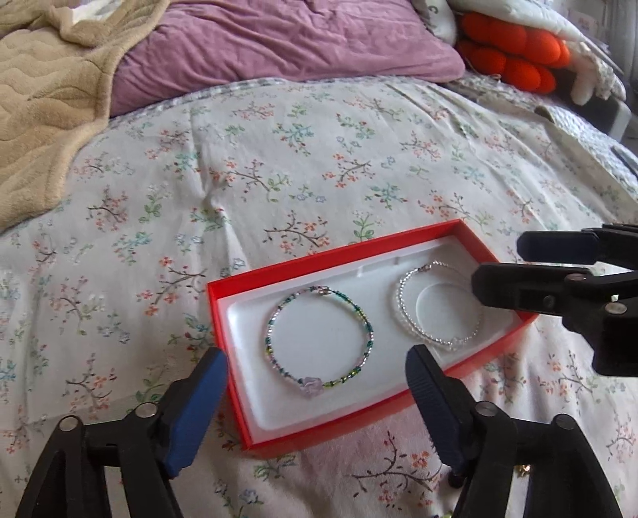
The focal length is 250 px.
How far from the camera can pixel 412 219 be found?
10.36 inches

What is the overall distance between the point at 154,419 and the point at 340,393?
0.306ft

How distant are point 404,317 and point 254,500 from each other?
13.9 cm

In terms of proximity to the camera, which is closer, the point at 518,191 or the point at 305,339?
the point at 305,339

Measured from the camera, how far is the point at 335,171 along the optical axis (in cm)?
29.9

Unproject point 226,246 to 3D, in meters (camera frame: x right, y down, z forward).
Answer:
(-0.076, -0.017, 0.231)

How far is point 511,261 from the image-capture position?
236 mm

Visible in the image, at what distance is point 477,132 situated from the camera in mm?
356

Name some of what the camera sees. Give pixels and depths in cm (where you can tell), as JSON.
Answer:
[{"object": "clear beaded bracelet", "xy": [403, 302]}, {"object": "green beaded bracelet", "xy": [368, 332]}, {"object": "red box", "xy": [398, 235], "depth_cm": 18.0}]

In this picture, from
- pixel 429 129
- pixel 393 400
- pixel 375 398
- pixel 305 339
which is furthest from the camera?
pixel 429 129

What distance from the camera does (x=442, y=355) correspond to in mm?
151

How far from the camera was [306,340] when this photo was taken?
15.6 cm

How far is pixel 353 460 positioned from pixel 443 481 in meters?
0.059

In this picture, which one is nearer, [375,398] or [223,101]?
[375,398]

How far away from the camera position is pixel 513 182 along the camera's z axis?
307 mm

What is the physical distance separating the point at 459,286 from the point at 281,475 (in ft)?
0.534

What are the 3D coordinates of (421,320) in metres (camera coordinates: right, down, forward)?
(0.062, 0.032, 0.166)

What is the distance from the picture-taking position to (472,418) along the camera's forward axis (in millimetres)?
67
